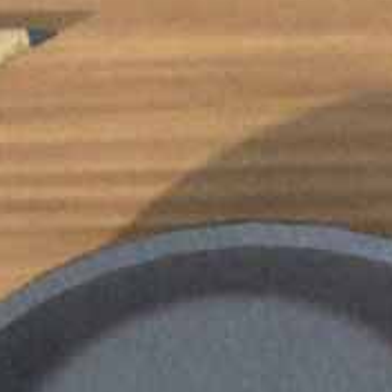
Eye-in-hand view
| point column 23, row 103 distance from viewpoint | 16 cm |
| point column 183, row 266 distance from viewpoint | 16 cm |
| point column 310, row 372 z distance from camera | 18 cm |
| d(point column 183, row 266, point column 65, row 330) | 2 cm |
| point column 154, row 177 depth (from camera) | 17 cm |
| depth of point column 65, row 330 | 17 cm |
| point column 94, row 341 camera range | 18 cm |
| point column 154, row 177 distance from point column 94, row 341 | 3 cm |
